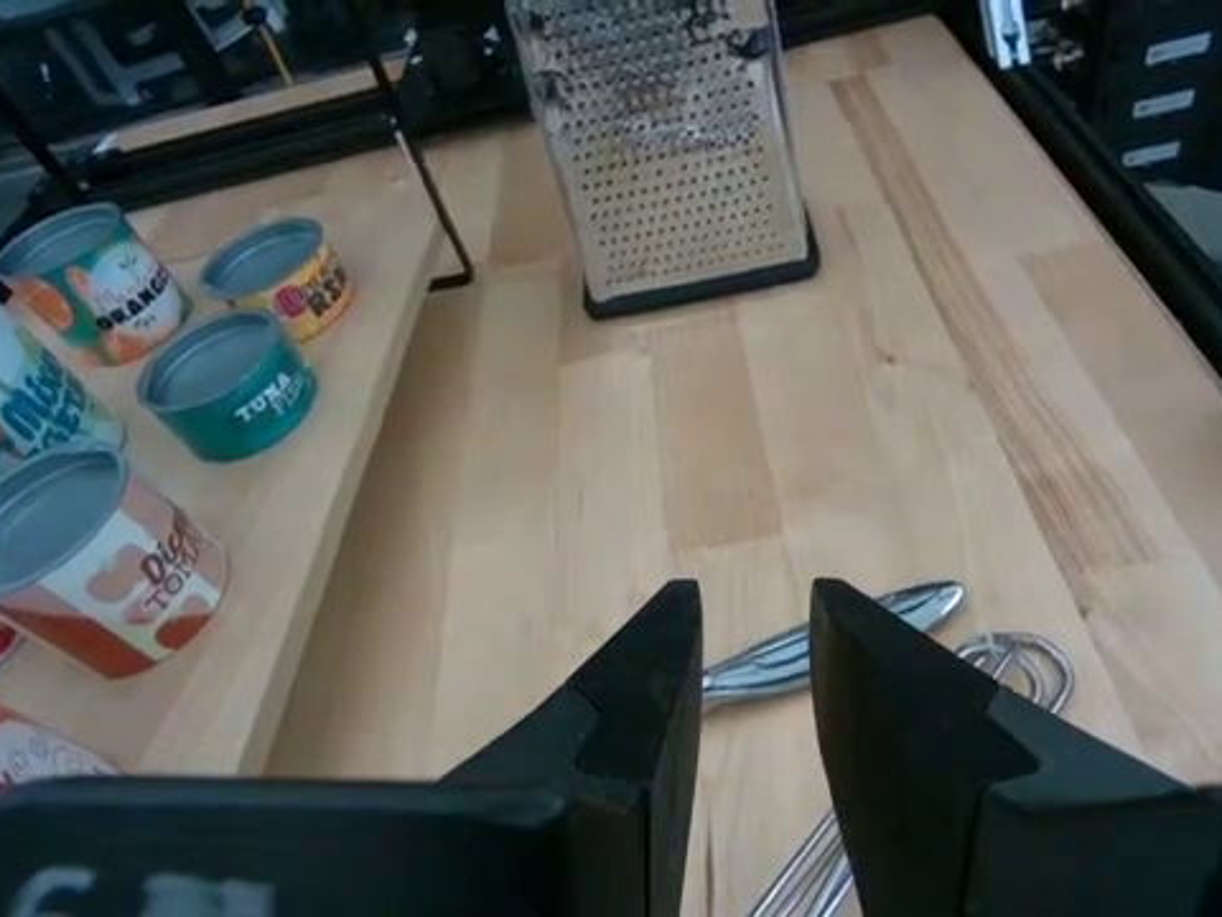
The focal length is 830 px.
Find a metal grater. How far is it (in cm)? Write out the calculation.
Location: (653, 72)
Edge pixels: (553, 160), (783, 118)
Size in the image = sqrt((783 - 553)**2 + (160 - 118)**2) = 234 px
Actual size ~ 10.8 cm
Depth = focal length * actual size / size in the image = 830 * 10.8 / 234 = 38.3 cm
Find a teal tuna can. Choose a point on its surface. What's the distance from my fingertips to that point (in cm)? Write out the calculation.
Where the fingertips would meet: at (751, 612), depth ~ 11.0 cm
Teal tuna can: at (227, 380), depth ~ 34.9 cm
Forward = object depth - fingertip depth = 34.9 - 11.0 = 23.9 cm
Right of the fingertips ~ -20.1 cm
Down from the fingertips ~ -5.6 cm
Straight-line distance = sqrt(forward**2 + right**2 + down**2) = sqrt(23.9**2 + (-20.1)**2 + (-5.6)**2) = 31.7 cm
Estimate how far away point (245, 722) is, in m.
0.267
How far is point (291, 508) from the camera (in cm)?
32.9
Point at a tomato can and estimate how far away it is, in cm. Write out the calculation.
Location: (75, 556)
Edge pixels: (42, 641), (132, 475)
Size in the image = sqrt((132 - 42)**2 + (641 - 475)**2) = 189 px
Actual size ~ 5.9 cm
Depth = focal length * actual size / size in the image = 830 * 5.9 / 189 = 25.9 cm
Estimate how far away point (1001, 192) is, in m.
0.447
